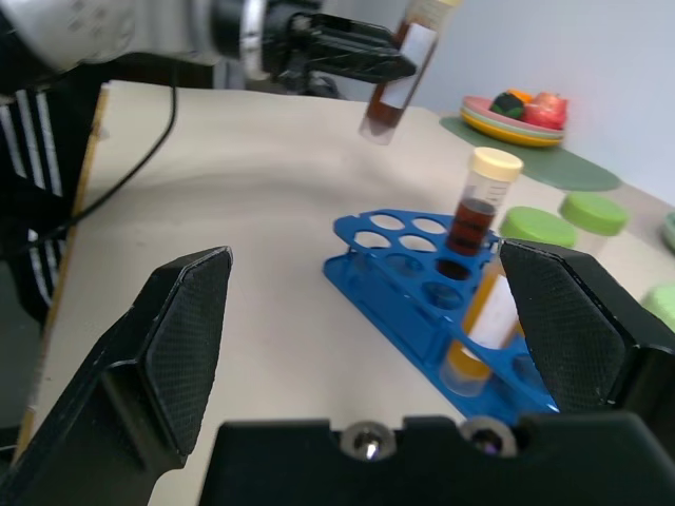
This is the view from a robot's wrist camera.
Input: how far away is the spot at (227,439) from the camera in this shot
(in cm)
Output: It's roughly 4.8 centimeters from the lens.
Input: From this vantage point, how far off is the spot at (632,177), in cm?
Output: Somewhere near 68.2 centimeters.
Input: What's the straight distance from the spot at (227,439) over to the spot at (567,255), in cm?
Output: Looks like 6.8 centimeters.
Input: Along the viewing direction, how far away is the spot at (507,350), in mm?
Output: The camera is 225 millimeters from the spot at (507,350).
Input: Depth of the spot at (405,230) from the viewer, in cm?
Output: It's about 32.3 centimeters away.
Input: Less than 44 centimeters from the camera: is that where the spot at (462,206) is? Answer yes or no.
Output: yes
